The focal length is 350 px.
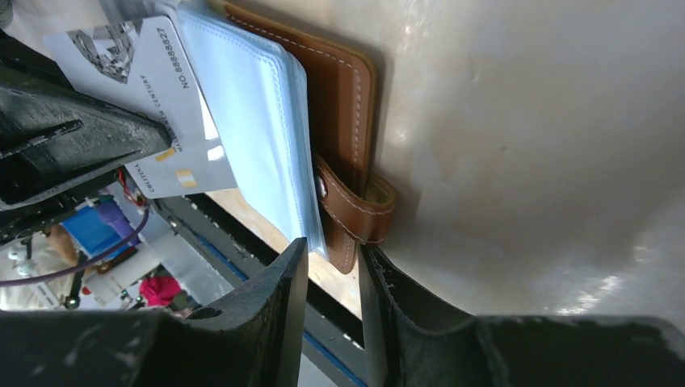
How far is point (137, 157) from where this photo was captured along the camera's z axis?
16.5 cm

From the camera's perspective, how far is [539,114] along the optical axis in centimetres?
7.2

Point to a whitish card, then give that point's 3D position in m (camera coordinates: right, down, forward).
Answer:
(165, 105), at (-0.080, -0.041, 0.157)

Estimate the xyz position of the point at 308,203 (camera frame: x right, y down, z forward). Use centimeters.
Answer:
(-1.2, 0.3, 12.9)

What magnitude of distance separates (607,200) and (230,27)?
0.11m

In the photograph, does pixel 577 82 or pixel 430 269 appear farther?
pixel 430 269

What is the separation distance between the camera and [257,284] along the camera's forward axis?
9.4 centimetres

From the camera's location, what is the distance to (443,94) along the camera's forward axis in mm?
84

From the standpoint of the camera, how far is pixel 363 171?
0.11 m

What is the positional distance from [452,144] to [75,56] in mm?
154

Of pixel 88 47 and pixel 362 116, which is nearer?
pixel 362 116

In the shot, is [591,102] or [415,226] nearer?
[591,102]

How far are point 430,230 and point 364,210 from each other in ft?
0.08

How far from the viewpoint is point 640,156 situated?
6.4cm

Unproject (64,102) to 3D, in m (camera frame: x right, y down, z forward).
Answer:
(-0.117, -0.039, 0.145)

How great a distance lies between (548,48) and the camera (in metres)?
0.06

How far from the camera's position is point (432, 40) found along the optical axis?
0.256 feet

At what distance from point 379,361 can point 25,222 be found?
0.44m
